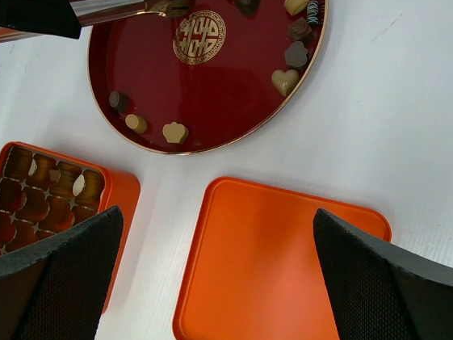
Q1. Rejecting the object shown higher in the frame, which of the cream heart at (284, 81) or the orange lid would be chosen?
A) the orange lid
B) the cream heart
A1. A) the orange lid

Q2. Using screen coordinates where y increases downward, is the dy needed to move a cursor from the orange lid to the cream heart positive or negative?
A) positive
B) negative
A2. B) negative

